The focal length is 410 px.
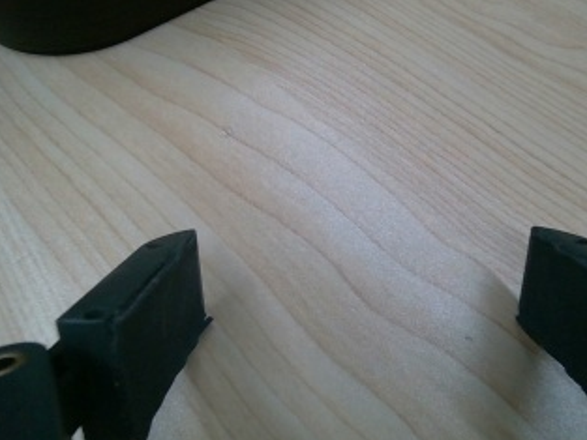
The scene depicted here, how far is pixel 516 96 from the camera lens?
0.130 m

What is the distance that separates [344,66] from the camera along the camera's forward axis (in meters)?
0.142

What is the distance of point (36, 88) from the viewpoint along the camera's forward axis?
0.479 ft

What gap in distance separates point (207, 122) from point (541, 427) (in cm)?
12.2

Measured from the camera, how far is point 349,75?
0.458 feet

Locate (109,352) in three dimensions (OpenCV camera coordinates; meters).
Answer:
(-0.026, 0.019, 0.059)

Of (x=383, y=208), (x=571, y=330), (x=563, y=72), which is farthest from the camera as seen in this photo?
(x=563, y=72)

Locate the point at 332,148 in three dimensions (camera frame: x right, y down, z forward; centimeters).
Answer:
(1.2, -2.2, 12.4)

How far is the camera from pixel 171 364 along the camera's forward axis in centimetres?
7.5

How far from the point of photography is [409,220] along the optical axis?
0.361ft

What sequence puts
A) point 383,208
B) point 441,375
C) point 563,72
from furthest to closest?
point 563,72, point 383,208, point 441,375

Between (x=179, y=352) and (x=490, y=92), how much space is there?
0.123m

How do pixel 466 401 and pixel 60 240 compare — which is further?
pixel 60 240

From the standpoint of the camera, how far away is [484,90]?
0.433 feet

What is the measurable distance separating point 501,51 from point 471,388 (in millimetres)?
118

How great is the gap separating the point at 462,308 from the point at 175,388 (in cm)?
7.0

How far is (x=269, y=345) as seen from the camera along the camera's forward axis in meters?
0.097

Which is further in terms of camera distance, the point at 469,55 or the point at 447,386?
the point at 469,55

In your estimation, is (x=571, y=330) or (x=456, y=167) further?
(x=456, y=167)

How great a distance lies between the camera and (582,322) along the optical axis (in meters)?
0.066

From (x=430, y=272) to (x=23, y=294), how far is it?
0.340 feet

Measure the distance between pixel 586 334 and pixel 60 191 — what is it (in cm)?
13.4

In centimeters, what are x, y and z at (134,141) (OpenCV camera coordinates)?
(-4.9, -2.5, 13.1)
